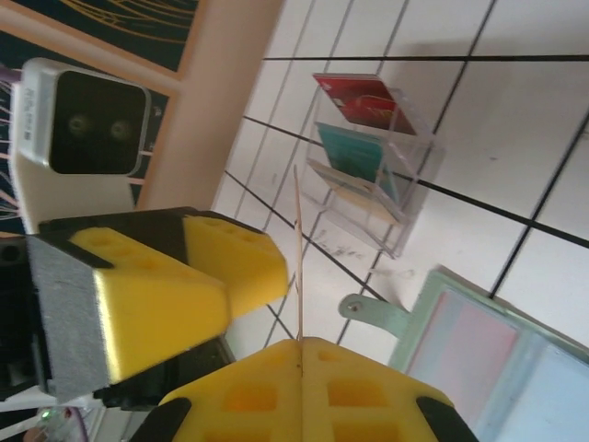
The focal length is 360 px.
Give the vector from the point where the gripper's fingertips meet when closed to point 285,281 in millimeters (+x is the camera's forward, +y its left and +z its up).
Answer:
(55, 5, 11)

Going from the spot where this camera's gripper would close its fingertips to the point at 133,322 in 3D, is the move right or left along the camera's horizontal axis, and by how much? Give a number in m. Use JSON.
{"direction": "left", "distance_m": 0.048}

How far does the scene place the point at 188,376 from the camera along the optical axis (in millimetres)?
453

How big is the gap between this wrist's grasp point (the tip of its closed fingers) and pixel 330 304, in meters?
0.263

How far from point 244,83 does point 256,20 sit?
108mm

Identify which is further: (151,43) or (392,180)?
(151,43)

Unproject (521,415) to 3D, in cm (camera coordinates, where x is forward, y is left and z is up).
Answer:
(19.9, -12.6, -10.5)

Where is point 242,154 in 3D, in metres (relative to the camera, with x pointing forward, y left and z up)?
(0.596, 0.085, 0.116)

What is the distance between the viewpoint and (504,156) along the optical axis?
0.239 m

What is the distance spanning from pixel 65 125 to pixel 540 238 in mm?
251

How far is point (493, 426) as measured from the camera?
8.22 inches

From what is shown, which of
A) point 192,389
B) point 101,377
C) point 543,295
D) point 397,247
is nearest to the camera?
point 192,389

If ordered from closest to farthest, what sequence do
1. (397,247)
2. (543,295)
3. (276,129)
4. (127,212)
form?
1. (127,212)
2. (543,295)
3. (397,247)
4. (276,129)

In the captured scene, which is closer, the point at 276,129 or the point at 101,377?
the point at 101,377

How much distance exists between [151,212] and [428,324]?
0.650ft

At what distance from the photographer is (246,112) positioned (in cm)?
62.3

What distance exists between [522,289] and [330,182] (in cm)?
17.1

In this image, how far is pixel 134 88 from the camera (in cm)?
16.2

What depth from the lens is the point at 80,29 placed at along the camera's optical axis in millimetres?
544

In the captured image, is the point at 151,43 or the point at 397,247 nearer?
the point at 397,247

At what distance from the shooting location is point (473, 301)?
23.5 cm

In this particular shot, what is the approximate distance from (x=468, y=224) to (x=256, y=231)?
0.516ft

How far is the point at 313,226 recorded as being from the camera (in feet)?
1.304

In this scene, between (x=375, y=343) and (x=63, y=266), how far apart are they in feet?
0.807

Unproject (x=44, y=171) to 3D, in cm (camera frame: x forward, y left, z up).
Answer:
(15.3, 10.6, 2.3)

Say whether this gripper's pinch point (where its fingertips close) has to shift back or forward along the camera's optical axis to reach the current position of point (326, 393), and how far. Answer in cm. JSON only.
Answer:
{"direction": "back", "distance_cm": 2.7}

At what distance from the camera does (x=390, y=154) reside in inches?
10.12
